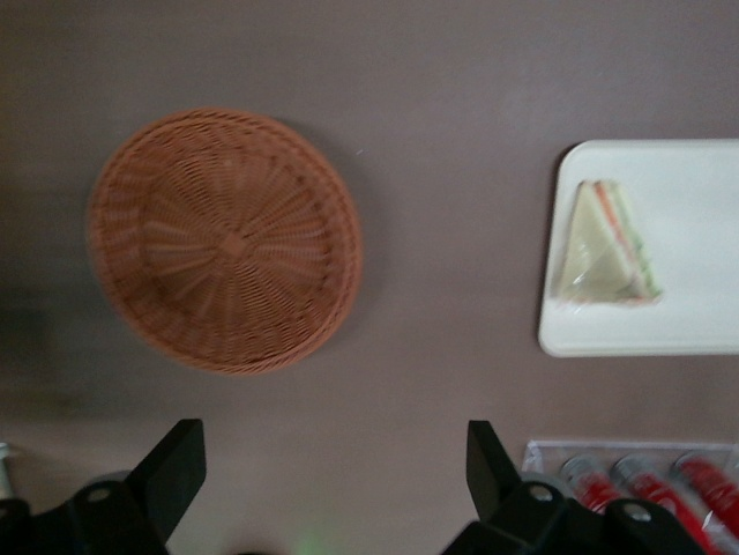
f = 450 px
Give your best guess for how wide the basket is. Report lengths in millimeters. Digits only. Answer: 290
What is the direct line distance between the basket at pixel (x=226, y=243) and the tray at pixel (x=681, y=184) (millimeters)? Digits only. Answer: 536
